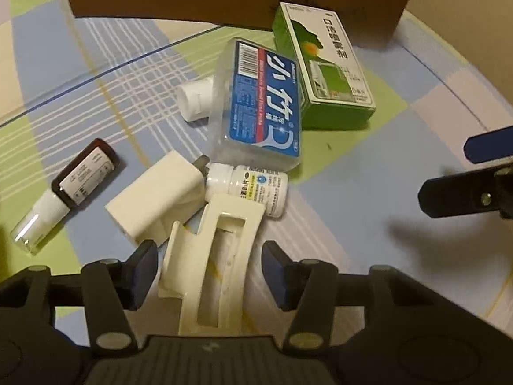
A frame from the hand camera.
The estimated depth of the white adapter block at (166, 194) from the camera is 7 inches.
As the crow flies, the green-and-white carton at (337, 101) to the white adapter block at (166, 194) is 5 inches.
